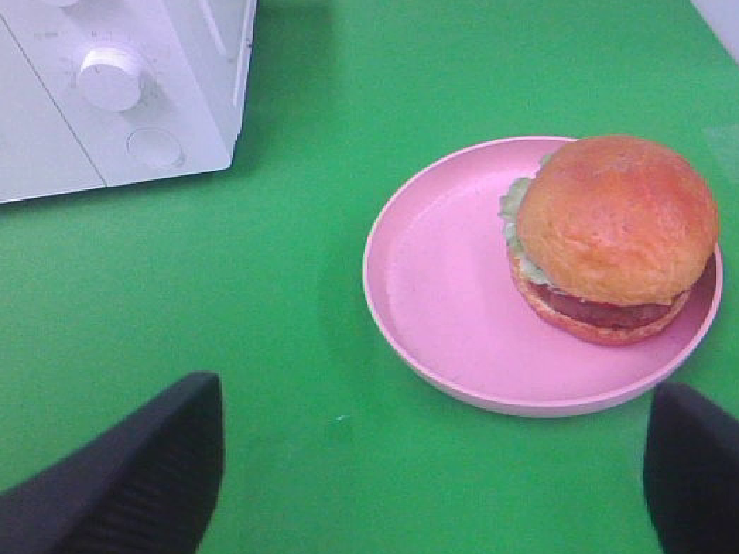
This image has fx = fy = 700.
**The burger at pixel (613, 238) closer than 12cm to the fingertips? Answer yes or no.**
no

